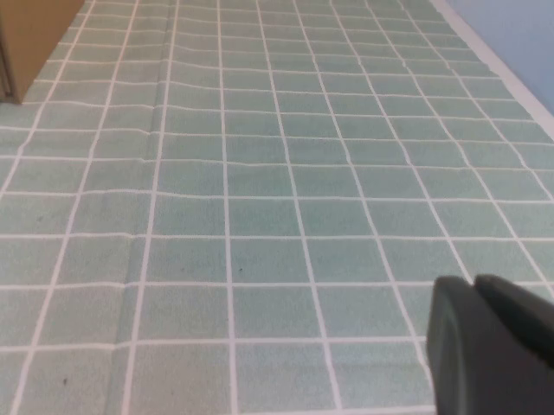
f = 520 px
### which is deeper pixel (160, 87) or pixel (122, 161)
Pixel (160, 87) is the more distant one.

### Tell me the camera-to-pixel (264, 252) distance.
Around 319 millimetres.

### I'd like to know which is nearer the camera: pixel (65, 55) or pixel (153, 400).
The nearer one is pixel (153, 400).

